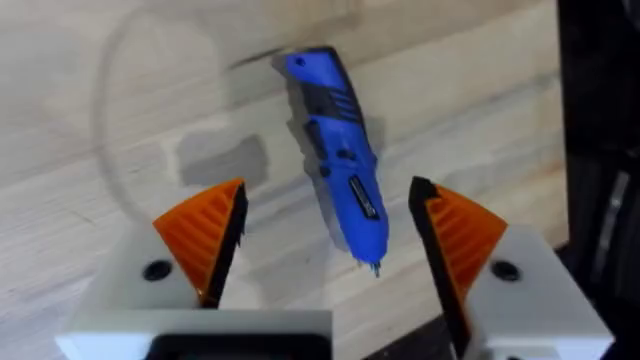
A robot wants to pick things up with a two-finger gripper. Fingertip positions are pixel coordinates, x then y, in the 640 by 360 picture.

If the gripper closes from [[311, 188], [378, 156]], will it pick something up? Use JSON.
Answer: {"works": true}

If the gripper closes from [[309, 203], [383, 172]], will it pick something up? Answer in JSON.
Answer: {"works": true}

